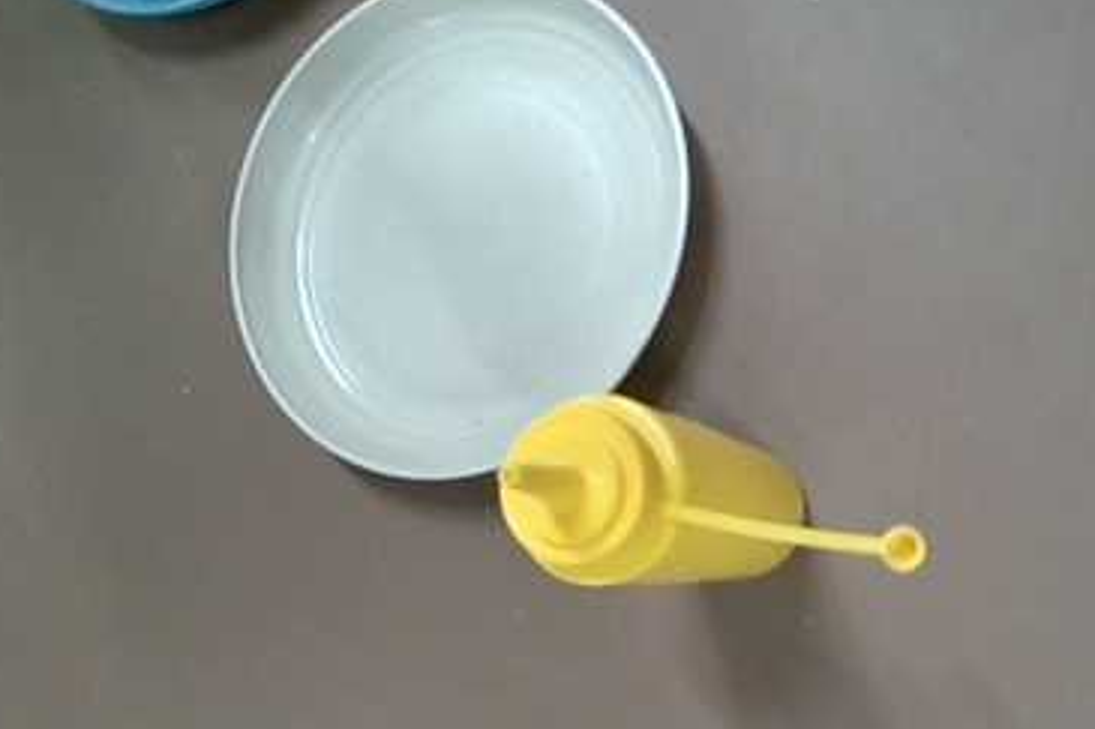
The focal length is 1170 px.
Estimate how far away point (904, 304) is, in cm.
40.2
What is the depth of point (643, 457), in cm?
27.3
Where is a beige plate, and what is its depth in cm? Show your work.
Location: (460, 220)
Edge pixels: (253, 356), (663, 73)
Apparent size = √((663 - 253)² + (356 - 73)²) = 498 px
Physical size ≈ 19.8 cm
Distance from the camera = focal length · physical size / apparent size = 1170 · 19.8 / 498 = 46.5 cm
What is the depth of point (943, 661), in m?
0.39
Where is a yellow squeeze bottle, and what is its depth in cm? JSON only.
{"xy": [646, 490], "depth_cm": 27.3}
